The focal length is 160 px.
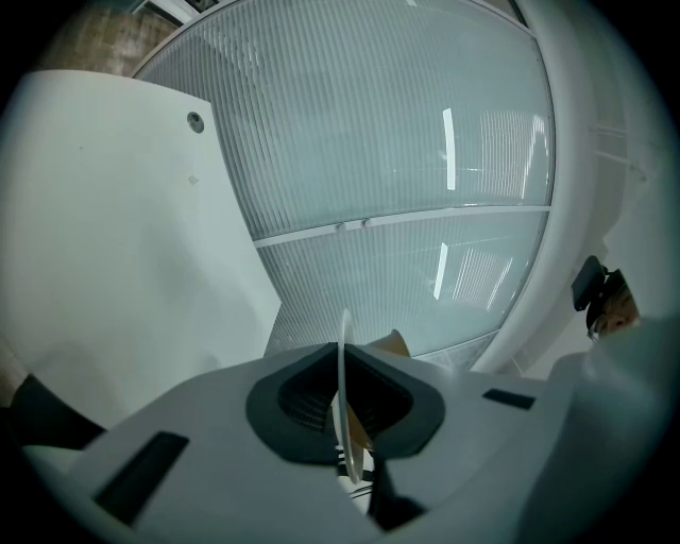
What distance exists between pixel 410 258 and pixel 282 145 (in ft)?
2.239

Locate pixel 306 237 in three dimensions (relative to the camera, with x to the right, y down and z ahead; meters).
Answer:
(-0.129, -0.125, 0.593)

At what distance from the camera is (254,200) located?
21.14 inches

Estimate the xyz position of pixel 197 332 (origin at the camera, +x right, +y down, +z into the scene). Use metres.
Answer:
(-0.308, 0.132, 0.264)

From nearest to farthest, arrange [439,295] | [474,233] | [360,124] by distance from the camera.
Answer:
[360,124]
[474,233]
[439,295]

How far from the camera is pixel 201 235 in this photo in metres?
0.313

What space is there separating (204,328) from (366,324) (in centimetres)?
78.4

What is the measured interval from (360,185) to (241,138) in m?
0.464

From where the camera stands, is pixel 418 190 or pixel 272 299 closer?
pixel 418 190

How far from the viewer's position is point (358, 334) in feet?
3.089

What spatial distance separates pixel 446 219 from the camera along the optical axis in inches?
23.68

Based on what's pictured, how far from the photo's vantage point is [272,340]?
953 millimetres

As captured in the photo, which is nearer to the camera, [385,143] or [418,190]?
[385,143]

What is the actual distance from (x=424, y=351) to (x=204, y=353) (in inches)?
53.76

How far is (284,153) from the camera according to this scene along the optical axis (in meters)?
0.462

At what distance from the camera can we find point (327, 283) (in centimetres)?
73.9

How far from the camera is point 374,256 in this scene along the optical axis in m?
0.679

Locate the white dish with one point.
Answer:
(343,387)
